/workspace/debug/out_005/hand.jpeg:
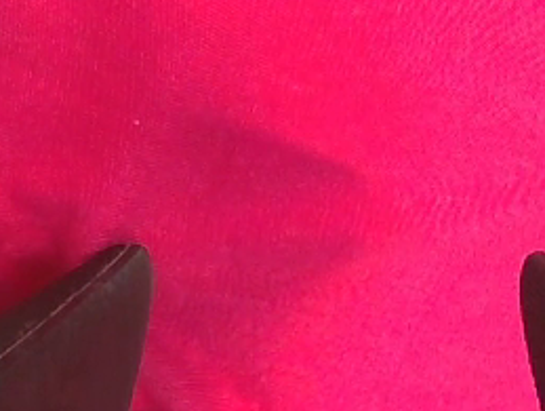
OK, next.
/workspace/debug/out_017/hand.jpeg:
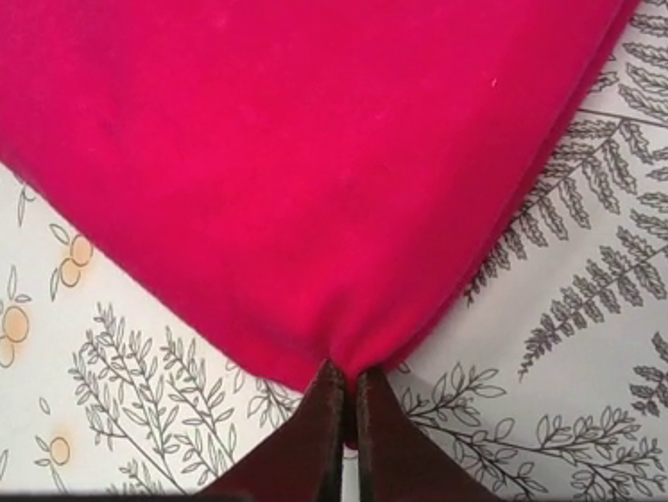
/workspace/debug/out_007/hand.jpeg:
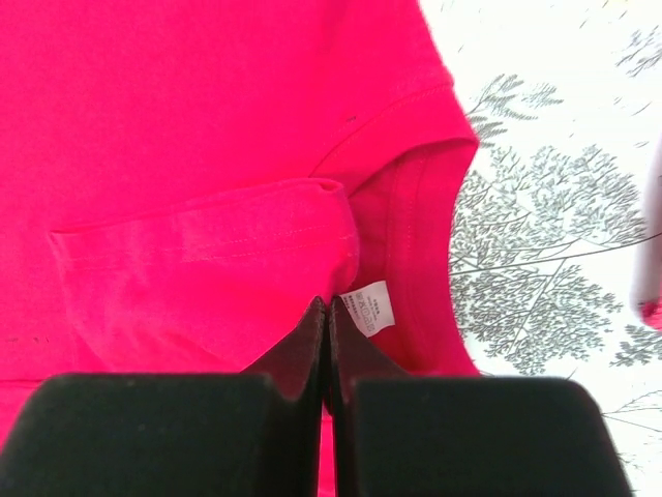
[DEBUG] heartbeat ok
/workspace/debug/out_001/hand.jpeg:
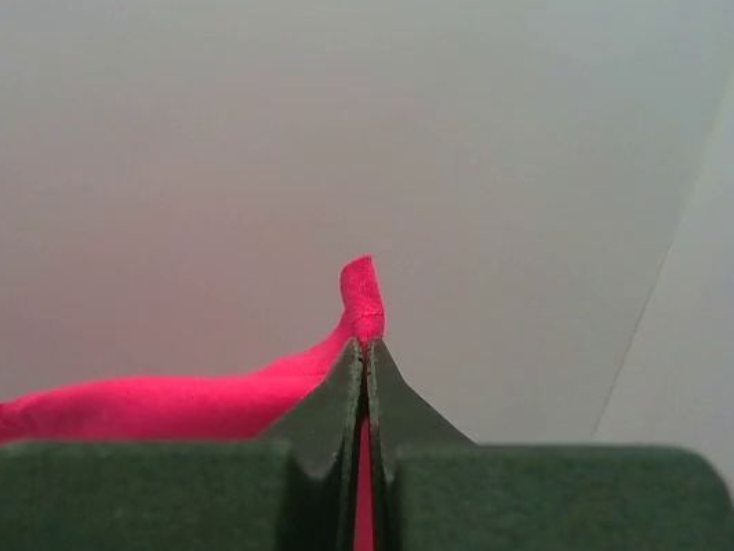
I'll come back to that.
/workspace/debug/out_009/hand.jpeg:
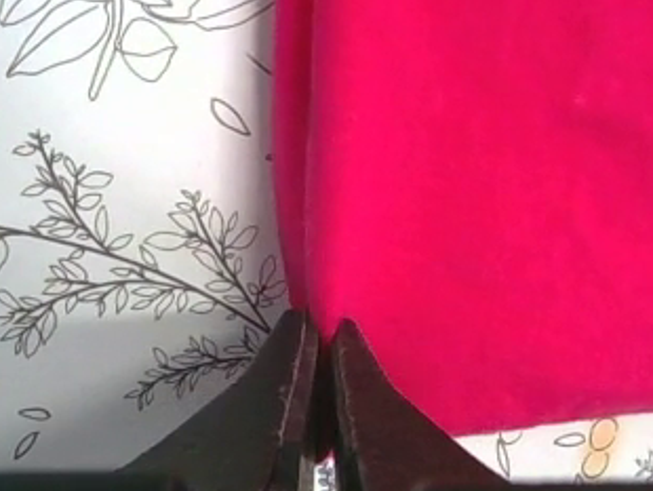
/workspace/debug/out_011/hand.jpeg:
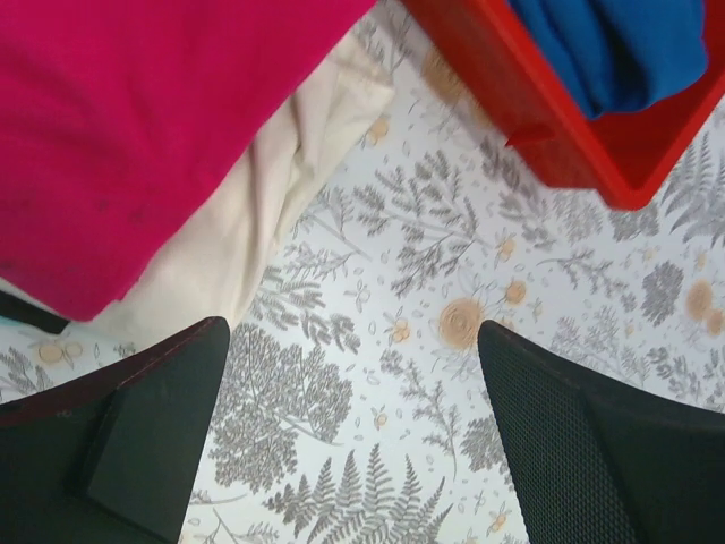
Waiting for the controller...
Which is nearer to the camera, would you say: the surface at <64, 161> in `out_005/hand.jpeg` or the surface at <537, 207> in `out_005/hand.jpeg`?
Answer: The surface at <64, 161> in `out_005/hand.jpeg`.
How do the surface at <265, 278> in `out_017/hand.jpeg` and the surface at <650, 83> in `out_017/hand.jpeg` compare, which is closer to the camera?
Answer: The surface at <650, 83> in `out_017/hand.jpeg`.
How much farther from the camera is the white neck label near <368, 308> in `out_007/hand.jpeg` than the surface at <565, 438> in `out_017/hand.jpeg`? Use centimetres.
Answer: 5.9 cm.
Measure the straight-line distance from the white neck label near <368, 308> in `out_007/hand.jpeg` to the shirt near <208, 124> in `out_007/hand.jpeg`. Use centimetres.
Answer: 11.0 cm.
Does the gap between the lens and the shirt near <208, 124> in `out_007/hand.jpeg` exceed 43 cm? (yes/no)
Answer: No.
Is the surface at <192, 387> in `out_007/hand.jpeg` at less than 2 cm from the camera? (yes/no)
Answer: No.
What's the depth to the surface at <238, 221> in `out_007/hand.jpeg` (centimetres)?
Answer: 18.4 cm.
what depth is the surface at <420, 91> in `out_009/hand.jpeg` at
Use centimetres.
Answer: 15.0 cm.
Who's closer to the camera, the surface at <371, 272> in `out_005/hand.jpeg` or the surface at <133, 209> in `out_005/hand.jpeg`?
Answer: The surface at <133, 209> in `out_005/hand.jpeg`.
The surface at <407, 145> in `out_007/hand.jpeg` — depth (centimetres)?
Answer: 16.1 cm.
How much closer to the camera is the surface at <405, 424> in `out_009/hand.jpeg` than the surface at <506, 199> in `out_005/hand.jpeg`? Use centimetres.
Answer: 9.3 cm.
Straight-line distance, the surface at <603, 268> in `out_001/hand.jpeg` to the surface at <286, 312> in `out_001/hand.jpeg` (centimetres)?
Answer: 31.8 cm.
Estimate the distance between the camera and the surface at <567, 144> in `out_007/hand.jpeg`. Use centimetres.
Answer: 15.9 cm.
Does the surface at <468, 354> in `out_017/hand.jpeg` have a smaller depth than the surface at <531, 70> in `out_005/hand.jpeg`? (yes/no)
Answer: Yes.
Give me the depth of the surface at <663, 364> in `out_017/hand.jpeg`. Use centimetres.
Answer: 12.1 cm.
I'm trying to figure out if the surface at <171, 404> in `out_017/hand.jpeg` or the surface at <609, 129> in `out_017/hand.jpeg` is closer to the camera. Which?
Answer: The surface at <609, 129> in `out_017/hand.jpeg`.
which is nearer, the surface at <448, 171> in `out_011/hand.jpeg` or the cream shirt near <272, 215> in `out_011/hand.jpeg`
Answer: The cream shirt near <272, 215> in `out_011/hand.jpeg`.
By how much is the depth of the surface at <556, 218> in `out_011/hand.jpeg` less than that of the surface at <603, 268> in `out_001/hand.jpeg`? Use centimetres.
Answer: 17.0 cm.
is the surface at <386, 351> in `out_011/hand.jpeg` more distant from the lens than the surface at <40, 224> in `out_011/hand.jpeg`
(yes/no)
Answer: Yes.
